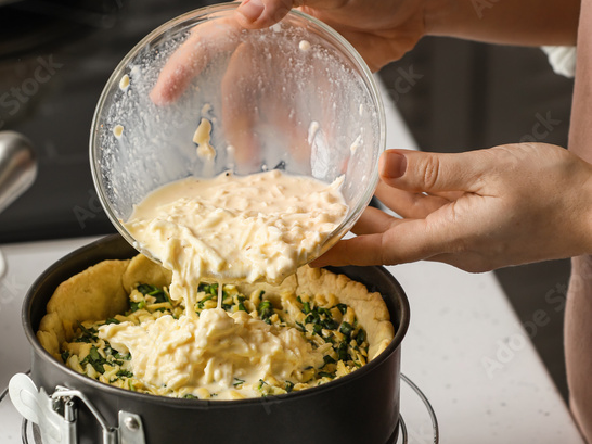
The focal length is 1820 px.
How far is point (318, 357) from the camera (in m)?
0.949
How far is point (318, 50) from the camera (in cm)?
97.0
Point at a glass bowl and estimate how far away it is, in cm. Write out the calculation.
Pixel: (242, 110)
Endpoints: (92, 121), (381, 101)
Span in pixels = sqrt((381 - 92)^2 + (121 - 101)^2) = 290 px
Physical span ≈ 15.5 cm
Depth = focal length * physical span / span in pixels = 1820 * 15.5 / 290 = 97.3 cm
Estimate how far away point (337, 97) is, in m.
0.967
